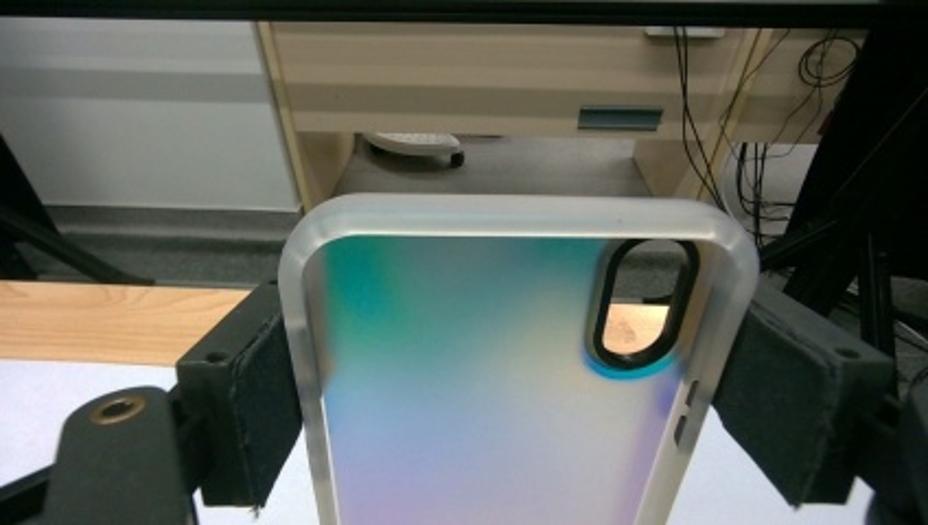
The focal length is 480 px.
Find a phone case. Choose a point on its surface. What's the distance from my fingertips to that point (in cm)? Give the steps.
Where the fingertips would meet: at (500, 289), depth ≈ 11.2 cm
Phone case: at (482, 423), depth ≈ 8.4 cm
Ahead = object depth − fingertip depth = 8.4 − 11.2 = -2.8 cm
Right of the fingertips ≈ -0.5 cm
Down from the fingertips ≈ 2.2 cm
Total distance = √(ahead² + right² + down²) = √((-2.8)² + (-0.5)² + 2.2²) = 3.6 cm
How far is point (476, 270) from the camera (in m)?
0.068
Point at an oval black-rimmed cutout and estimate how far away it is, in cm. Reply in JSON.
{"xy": [635, 359], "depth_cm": 8.2}
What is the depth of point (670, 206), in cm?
6.9
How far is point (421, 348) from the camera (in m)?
0.075
